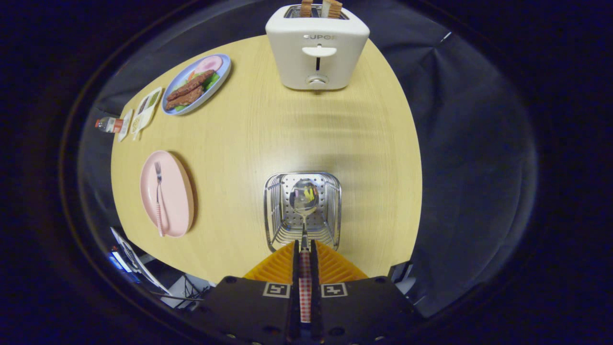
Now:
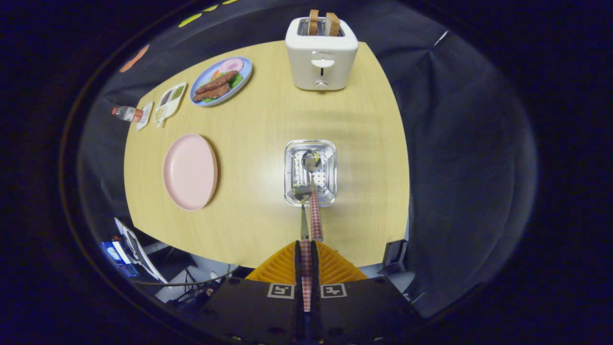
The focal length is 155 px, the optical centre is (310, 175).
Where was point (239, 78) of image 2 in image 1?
[215, 79]
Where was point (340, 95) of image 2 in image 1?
[341, 95]
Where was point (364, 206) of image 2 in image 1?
[369, 234]
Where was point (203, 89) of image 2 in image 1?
[175, 95]
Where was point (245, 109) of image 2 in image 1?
[222, 115]
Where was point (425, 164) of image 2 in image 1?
[428, 168]
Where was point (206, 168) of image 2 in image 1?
[182, 190]
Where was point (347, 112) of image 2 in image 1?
[350, 117]
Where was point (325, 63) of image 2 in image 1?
[323, 52]
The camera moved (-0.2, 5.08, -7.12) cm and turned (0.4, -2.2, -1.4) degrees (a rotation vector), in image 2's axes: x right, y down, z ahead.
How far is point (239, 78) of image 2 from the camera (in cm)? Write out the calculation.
In image 1: (215, 79)
Lens distortion: too large to triangulate
Estimated depth ≈ 30.9 cm
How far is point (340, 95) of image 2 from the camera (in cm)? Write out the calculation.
In image 1: (341, 95)
Lens distortion: too large to triangulate
Estimated depth ≈ 31.9 cm
